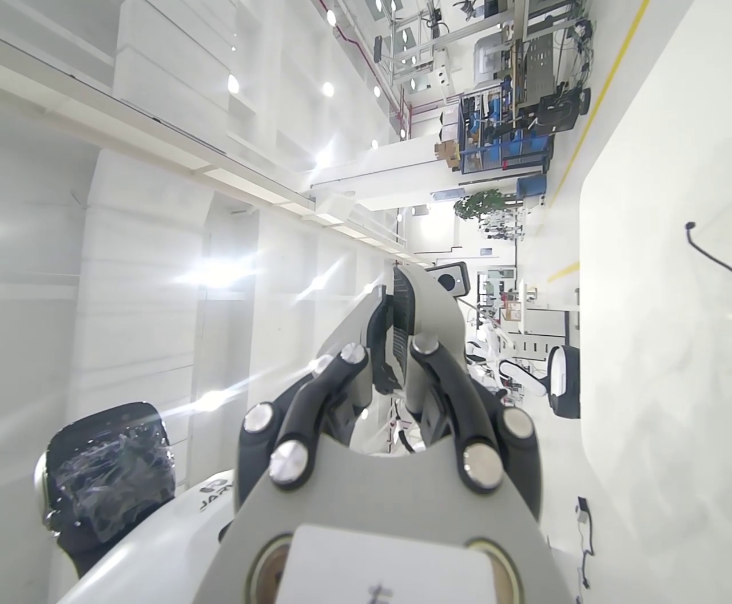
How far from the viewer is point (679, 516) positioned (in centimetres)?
23.3

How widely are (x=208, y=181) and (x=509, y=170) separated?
17.811 ft

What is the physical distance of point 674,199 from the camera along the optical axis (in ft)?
0.877

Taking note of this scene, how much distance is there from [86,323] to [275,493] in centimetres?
528.4

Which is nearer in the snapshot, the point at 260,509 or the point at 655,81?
the point at 260,509

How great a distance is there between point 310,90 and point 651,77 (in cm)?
644.6

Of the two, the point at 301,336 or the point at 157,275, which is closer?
the point at 157,275

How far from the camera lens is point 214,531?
0.332 m

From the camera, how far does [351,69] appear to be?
5.616 meters

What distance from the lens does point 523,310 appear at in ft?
8.985

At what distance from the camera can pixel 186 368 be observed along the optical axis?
14.104 feet

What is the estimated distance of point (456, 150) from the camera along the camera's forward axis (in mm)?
4502

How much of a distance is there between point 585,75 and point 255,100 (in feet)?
16.592

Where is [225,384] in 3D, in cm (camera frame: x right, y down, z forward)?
(-295.3, 185.5, 462.1)

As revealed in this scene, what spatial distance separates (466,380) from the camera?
0.249 feet

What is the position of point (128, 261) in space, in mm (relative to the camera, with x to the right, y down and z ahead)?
(-3843, -319, 3774)

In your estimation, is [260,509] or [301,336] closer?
[260,509]
